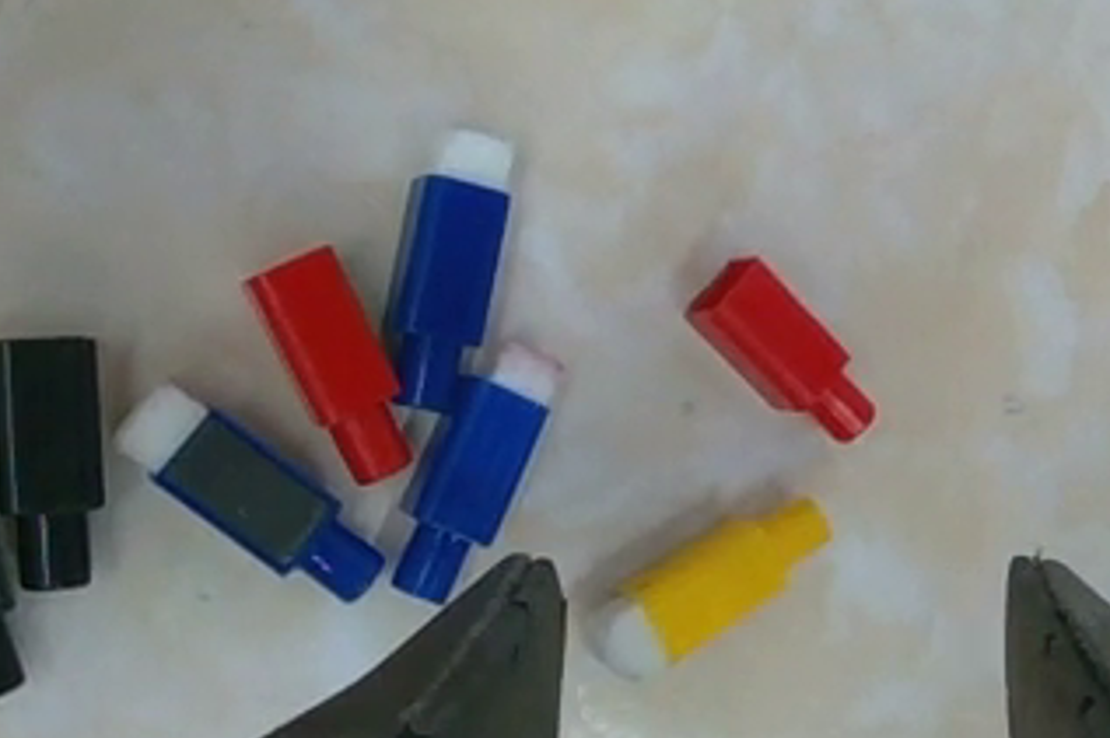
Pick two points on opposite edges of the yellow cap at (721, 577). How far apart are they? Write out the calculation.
Actual size: about 3.4 cm
Edge pixels: (649, 623), (824, 514)
Apparent size = sqrt((824 - 649)^2 + (623 - 514)^2) = 206 px
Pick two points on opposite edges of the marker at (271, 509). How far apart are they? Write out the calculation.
Actual size: about 4.0 cm
Edge pixels: (139, 408), (369, 584)
Apparent size = sqrt((369 - 139)^2 + (584 - 408)^2) = 290 px
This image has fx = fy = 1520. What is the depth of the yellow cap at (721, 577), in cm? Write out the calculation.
Distance = focal length * actual size / apparent size = 1520 * 3.4 / 206 = 25.1 cm
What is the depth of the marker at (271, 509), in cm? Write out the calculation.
Distance = focal length * actual size / apparent size = 1520 * 4.0 / 290 = 21.0 cm
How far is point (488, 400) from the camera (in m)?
0.220
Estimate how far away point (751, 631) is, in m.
0.253
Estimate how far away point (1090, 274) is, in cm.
28.2
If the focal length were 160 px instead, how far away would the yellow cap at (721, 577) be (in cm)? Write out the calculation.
Distance = focal length * actual size / apparent size = 160 * 3.4 / 206 = 2.6 cm
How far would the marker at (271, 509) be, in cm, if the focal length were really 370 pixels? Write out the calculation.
Distance = focal length * actual size / apparent size = 370 * 4.0 / 290 = 5.1 cm
